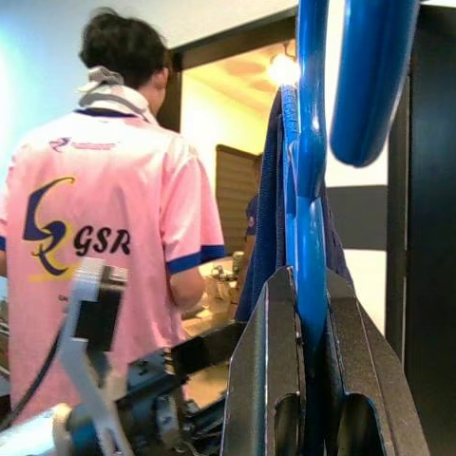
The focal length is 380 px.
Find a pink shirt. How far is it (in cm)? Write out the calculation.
Location: (100, 247)
Edges: (7, 263), (219, 227)
Span in the image = √((219 − 7)² + (263 − 227)²) = 215 px
Physical span ≈ 48.7 cm
Depth = focal length × physical span / span in the image = 380 × 48.7 / 215 = 86.1 cm
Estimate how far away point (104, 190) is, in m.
0.81
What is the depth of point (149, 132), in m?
0.86
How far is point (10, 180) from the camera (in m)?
0.86
